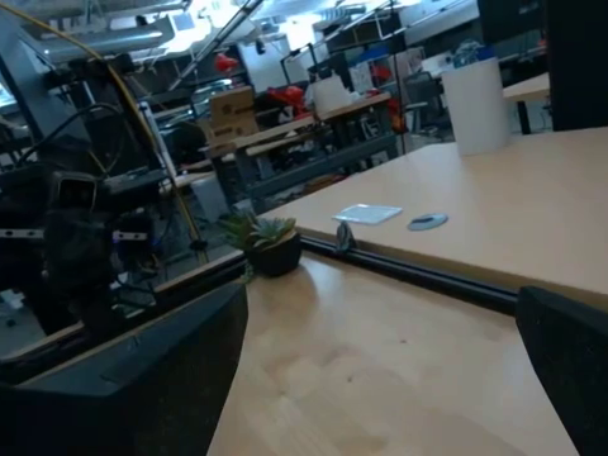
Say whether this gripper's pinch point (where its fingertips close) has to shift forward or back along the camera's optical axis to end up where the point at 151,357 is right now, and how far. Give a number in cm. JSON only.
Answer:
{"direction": "back", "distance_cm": 3.9}

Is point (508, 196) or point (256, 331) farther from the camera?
point (508, 196)

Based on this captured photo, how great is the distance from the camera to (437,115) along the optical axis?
387.6 cm

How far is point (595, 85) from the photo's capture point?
992 millimetres

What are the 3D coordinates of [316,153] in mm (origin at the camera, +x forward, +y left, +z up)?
(3089, -98, 554)

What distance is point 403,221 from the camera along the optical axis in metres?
0.761

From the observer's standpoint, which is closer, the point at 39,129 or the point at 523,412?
the point at 523,412

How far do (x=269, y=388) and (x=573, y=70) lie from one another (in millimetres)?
1136

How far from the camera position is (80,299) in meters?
0.678

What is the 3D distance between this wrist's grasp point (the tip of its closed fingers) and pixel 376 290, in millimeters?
443

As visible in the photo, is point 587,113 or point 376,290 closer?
point 376,290

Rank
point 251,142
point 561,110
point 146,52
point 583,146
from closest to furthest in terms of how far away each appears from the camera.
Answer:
point 583,146, point 561,110, point 251,142, point 146,52

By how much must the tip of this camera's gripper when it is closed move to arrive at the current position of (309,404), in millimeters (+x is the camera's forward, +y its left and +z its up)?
(262, 15, -140)

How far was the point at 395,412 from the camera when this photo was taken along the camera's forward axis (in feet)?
1.058

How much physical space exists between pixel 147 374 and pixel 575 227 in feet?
1.910

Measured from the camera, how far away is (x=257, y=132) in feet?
8.476

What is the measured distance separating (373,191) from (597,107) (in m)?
0.630

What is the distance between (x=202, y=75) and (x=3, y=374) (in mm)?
5613

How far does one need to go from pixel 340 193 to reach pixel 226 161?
1.783m

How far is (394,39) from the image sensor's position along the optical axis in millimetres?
5258

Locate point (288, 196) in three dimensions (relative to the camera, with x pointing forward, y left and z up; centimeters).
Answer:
(263.2, 9.2, 19.6)

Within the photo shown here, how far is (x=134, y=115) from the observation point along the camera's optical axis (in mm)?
1332

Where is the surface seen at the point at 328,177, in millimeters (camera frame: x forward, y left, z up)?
(2760, -173, 335)

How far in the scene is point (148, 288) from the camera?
76.4cm

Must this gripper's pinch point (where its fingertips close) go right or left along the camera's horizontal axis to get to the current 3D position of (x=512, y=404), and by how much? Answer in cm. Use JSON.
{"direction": "right", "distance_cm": 13.2}

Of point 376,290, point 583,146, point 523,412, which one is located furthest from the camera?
point 583,146

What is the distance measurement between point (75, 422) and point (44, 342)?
2.662 feet
